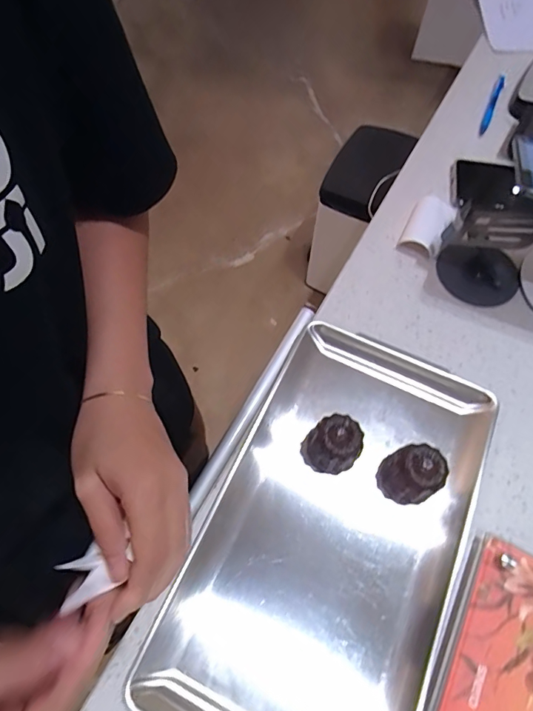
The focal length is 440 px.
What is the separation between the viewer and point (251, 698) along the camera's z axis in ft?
1.03

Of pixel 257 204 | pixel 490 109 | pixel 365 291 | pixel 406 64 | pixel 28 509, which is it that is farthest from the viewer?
pixel 406 64

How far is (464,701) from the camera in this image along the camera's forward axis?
12.10 inches

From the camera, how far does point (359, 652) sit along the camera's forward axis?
1.098ft

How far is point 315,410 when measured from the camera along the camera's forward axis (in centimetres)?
42.9

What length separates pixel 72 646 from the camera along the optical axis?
214 millimetres

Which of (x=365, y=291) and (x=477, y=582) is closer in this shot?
(x=477, y=582)

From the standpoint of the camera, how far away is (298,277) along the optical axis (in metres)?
1.38

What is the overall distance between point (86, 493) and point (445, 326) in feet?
1.22

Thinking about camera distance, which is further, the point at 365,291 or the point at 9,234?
the point at 365,291

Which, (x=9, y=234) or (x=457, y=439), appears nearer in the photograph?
(x=9, y=234)

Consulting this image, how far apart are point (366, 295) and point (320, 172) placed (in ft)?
4.09

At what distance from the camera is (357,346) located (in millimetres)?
428

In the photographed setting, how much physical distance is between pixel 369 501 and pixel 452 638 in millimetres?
116

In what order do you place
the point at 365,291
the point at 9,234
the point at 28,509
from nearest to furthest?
the point at 9,234
the point at 28,509
the point at 365,291

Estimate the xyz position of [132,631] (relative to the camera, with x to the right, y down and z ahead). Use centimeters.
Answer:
(-10.4, 21.5, 33.8)

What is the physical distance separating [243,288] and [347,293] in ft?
3.32

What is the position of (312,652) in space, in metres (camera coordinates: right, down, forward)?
(0.036, 0.229, 0.336)

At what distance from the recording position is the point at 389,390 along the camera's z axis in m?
0.42

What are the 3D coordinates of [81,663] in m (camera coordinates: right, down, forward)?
(-0.092, 0.153, 0.217)

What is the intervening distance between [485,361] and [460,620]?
236 mm

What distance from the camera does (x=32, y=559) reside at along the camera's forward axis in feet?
1.00

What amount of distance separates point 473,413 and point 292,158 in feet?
4.89
